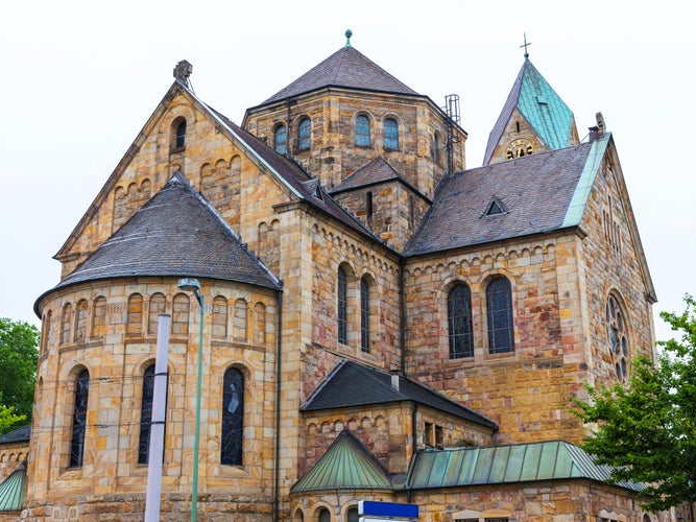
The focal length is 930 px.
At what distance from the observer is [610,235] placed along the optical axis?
35.9 meters

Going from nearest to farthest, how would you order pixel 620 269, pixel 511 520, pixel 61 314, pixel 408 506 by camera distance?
pixel 408 506, pixel 511 520, pixel 61 314, pixel 620 269

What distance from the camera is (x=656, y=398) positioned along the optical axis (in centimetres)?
2329

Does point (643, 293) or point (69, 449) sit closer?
point (69, 449)

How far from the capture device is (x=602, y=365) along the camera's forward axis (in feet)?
106

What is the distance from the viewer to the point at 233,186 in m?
31.7

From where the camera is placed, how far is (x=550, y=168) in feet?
121

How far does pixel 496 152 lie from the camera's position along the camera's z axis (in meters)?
59.3

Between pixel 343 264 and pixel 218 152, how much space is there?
589 centimetres

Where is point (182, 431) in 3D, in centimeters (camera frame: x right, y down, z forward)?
(-464, 478, 2608)

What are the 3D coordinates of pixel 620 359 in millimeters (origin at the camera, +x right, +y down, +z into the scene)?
(10160, 3678, 34756)

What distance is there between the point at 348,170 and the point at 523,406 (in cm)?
1280

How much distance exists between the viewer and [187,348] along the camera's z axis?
26.7 metres

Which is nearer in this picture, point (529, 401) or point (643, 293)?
point (529, 401)

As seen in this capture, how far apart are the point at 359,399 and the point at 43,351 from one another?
1027 centimetres

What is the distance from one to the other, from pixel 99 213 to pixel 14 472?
9.83 metres

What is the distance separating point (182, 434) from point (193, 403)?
920 mm

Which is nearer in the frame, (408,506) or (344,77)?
(408,506)

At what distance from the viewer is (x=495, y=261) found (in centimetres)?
3341

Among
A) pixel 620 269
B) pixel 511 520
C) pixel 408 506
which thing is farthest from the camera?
pixel 620 269

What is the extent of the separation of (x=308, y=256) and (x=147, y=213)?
608 cm

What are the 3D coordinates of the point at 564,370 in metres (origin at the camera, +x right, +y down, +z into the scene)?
(7.13, 3.60, 30.77)

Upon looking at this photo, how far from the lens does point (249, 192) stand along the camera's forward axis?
31045 millimetres
